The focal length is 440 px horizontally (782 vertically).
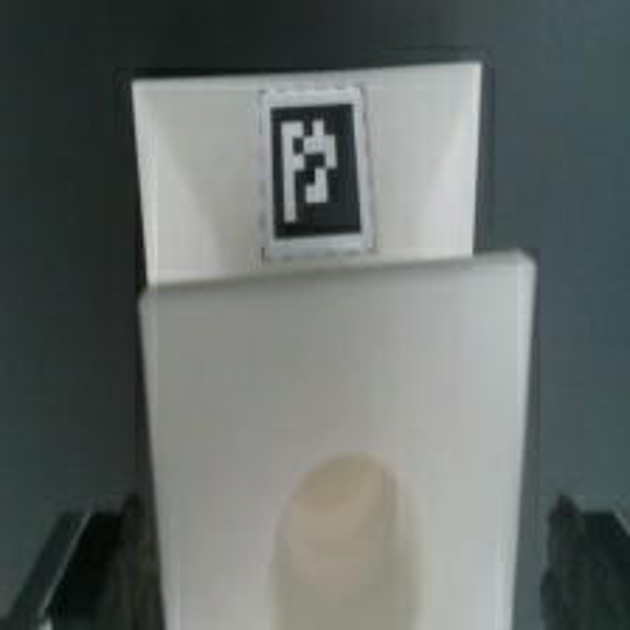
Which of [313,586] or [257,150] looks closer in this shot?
[313,586]

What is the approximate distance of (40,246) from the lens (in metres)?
0.12

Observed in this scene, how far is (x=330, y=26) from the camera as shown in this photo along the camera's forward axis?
0.385 ft

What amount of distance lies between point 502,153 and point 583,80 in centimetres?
2.5

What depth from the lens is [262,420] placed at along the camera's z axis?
0.07 metres

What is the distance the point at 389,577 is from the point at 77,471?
0.10m

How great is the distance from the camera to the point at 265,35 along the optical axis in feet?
0.38

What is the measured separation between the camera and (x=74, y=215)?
119mm

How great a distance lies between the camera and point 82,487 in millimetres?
132

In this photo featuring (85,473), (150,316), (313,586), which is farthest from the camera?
(85,473)

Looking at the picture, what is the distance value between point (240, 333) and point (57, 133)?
0.08 meters

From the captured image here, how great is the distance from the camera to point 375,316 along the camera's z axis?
0.211 ft

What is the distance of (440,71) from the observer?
0.358 ft

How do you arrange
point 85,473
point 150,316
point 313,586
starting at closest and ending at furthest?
point 150,316
point 313,586
point 85,473

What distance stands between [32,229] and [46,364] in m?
0.02

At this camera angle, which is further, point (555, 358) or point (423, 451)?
point (555, 358)

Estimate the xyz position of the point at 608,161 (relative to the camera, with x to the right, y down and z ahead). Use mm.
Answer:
(85, -24, 130)

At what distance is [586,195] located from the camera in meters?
0.13

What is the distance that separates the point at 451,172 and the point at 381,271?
5.4cm

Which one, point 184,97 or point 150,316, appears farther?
point 184,97

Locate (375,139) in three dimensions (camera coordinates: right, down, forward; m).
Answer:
(0.013, -0.023, 0.107)

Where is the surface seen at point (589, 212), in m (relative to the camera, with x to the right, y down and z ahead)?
(0.080, -0.016, 0.132)
